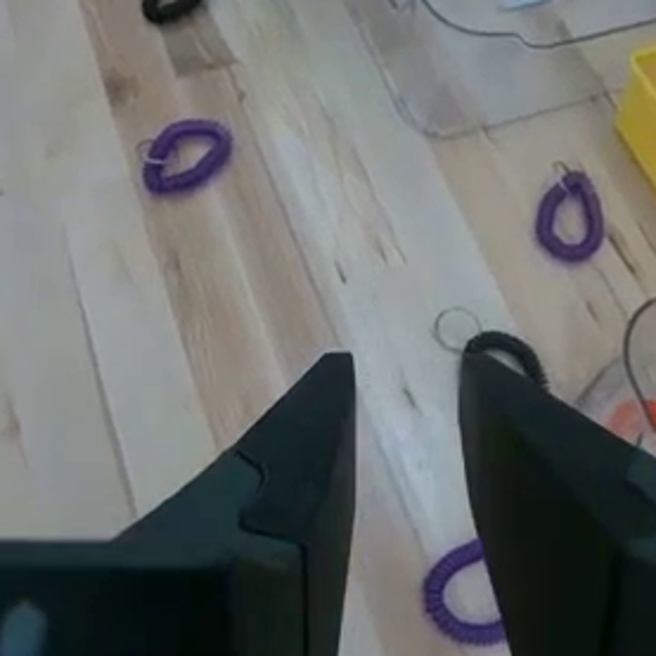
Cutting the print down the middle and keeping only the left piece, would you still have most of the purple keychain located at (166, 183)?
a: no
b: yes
b: yes
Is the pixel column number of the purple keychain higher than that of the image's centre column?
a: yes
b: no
b: no
